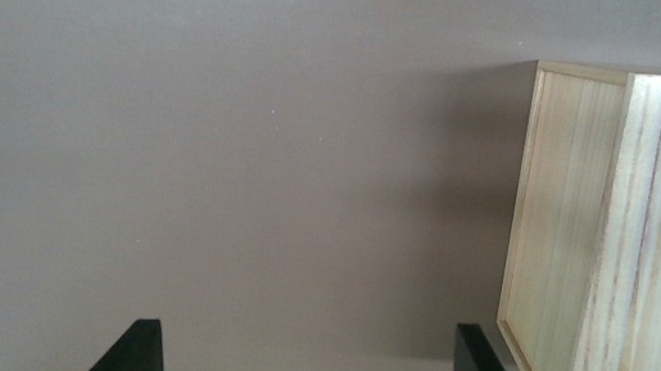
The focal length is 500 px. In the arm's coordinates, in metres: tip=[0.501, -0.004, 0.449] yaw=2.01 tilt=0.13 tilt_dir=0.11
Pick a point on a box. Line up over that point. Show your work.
Box: pixel (643, 262)
Where the gripper would land: (347, 137)
Offset right in the picture ~ 0.252 m
Offset up in the picture ~ -0.077 m
Picture right, in the arm's axes = (cos(yaw), sin(yaw)) = (cos(2.01), sin(2.01)) = (-0.425, 0.905)
Picture up, in the arm's axes = (-sin(yaw), cos(yaw)) = (-0.905, -0.425)
Move = offset right * picture right + offset up * picture up = 0.252 * (-0.425, 0.905) + (-0.077) * (-0.905, -0.425) = (-0.037, 0.261) m
Target = tip + move = (0.501, -0.004) + (-0.037, 0.261) = (0.464, 0.257) m
Length of the move = sqrt((-0.037)**2 + 0.261**2) = 0.264 m
Lined up before moving (within 0.02 m)? 0.264 >= 0.02, so no
